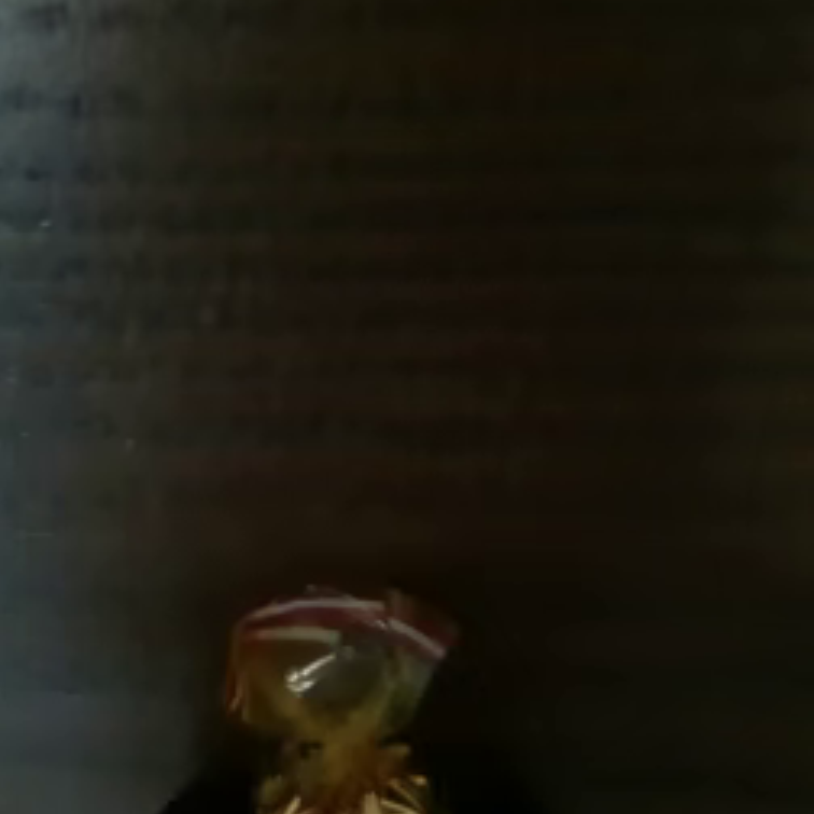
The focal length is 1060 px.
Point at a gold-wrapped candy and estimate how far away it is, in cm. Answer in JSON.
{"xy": [334, 650], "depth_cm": 8.3}
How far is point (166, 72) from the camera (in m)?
0.070
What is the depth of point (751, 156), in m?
0.073
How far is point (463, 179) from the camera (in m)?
0.073
